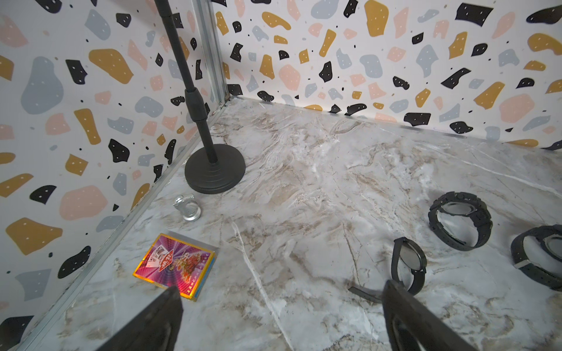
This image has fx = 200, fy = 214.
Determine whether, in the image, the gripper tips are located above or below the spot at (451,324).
above
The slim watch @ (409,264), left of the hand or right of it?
right
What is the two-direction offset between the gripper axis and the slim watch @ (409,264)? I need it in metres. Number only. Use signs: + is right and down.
(0.181, 0.127)
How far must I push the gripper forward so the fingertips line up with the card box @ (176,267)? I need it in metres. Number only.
0.126
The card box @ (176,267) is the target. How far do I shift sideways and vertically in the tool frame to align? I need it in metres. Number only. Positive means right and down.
(-0.136, 0.126)
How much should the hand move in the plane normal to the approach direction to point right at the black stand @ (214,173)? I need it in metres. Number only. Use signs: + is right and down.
(-0.115, 0.061)
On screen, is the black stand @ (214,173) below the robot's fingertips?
no
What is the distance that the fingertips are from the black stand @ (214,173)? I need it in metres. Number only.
0.296
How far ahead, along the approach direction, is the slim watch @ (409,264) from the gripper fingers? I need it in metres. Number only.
0.131
